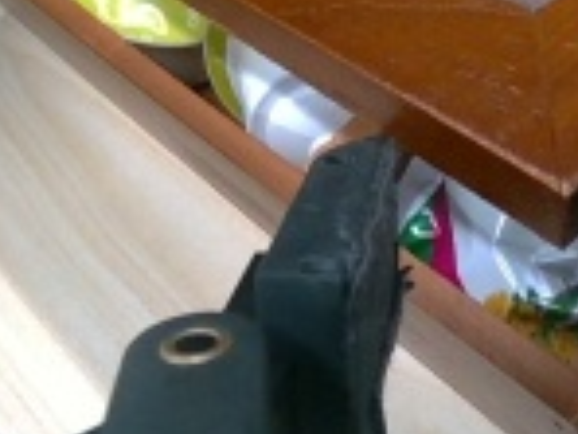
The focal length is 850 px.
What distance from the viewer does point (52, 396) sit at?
0.220 m

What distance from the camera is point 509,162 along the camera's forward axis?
8.4 centimetres

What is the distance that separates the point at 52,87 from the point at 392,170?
0.694 ft

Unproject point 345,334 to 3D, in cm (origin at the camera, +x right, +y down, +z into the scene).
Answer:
(0.5, 1.0, 7.3)

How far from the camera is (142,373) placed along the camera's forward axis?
7.0 cm

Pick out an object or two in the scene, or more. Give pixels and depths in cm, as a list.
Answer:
- yellow-topped capsule (123, 1): 22.4 cm

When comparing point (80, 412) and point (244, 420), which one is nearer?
point (244, 420)

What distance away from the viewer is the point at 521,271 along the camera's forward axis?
14.9 cm

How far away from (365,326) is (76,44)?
0.539 ft

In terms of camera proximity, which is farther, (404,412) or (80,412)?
(80,412)

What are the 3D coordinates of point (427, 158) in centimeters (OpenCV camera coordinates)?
(1.6, -0.7, 9.6)

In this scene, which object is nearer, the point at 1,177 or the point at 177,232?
the point at 177,232

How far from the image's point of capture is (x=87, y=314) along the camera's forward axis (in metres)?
0.229

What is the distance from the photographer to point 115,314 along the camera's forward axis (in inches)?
8.91

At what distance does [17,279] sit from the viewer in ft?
0.803

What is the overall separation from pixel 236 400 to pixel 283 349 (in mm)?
10

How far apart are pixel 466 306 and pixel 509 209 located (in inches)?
1.87

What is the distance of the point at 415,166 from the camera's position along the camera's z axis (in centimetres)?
16.3
